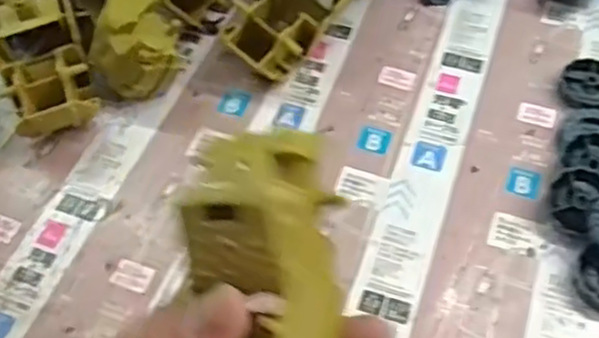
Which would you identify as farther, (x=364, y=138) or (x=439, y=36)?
(x=439, y=36)

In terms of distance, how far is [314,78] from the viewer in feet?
1.603

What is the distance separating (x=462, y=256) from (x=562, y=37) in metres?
0.195

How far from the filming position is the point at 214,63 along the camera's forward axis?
50.2cm

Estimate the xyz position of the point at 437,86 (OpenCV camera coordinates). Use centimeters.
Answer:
(9.4, -5.6, 48.0)

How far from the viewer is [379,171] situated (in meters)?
0.446

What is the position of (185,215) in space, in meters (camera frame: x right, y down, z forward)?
(-0.043, 0.017, 0.266)

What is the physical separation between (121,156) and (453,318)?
23.2 cm

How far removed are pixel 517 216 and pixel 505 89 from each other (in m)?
0.098

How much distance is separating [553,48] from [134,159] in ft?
0.984

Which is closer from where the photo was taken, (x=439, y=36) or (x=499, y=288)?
(x=499, y=288)

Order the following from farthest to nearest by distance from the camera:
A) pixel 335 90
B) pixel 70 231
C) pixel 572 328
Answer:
pixel 335 90 > pixel 70 231 > pixel 572 328

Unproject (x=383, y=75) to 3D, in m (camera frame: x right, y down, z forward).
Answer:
(0.058, -0.065, 0.486)

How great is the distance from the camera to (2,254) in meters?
0.432

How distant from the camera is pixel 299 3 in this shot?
19.57 inches

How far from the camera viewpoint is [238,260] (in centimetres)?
25.8

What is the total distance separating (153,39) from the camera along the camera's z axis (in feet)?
1.486

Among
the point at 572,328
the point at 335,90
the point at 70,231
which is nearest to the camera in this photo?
the point at 572,328

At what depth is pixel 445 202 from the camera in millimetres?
431

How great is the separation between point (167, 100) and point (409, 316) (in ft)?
0.718

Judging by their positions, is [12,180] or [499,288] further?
[12,180]

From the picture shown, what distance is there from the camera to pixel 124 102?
485mm

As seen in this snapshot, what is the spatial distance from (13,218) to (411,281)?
247 mm
